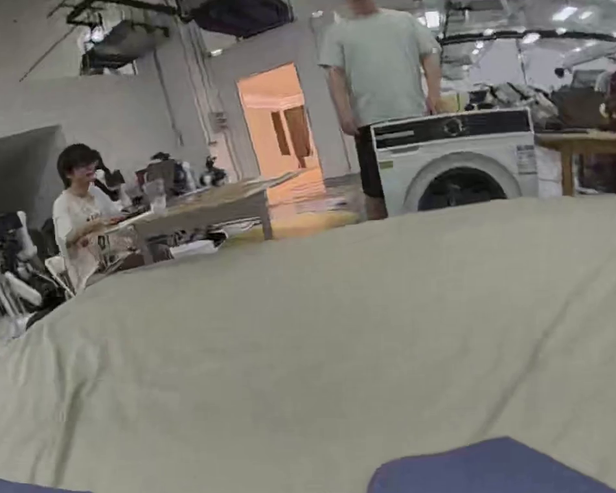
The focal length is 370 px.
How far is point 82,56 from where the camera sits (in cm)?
492.6

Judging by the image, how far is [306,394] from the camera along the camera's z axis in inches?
14.24

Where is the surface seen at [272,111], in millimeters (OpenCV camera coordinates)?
(-629, -2411, 6358)

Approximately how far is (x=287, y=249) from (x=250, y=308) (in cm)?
38.7

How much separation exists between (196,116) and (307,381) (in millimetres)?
6367

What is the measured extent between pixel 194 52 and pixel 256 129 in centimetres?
182.3

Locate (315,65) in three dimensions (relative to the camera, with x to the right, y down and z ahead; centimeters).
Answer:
(9.0, -307.3, 586.1)

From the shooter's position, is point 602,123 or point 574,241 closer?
point 574,241

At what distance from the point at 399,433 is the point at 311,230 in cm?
160.4

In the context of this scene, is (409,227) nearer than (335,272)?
No

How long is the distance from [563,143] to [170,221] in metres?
1.47

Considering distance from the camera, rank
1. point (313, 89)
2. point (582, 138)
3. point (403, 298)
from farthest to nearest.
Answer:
point (313, 89)
point (582, 138)
point (403, 298)

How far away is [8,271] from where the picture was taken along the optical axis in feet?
8.31

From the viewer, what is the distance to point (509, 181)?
121.9cm

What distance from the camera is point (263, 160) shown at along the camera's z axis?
6635 millimetres

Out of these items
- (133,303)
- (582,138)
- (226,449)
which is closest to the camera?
(226,449)

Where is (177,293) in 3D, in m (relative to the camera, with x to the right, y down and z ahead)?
(-0.318, 0.105, 0.861)

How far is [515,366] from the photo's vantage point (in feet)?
1.03

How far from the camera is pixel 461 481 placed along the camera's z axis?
203mm

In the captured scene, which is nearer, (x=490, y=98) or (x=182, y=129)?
(x=490, y=98)

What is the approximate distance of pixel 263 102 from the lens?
20.743 ft

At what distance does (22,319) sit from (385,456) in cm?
346.7

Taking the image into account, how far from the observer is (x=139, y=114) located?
18.319ft
